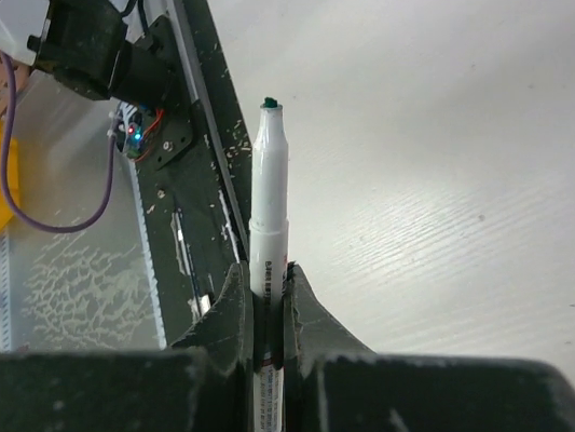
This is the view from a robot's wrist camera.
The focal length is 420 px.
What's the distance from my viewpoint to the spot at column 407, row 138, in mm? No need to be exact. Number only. 312
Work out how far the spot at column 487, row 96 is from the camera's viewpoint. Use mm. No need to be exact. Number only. 284
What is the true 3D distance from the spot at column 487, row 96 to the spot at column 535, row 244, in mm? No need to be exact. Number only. 103
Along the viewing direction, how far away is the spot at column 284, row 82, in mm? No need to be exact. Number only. 393
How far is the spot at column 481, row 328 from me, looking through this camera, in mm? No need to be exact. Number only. 260
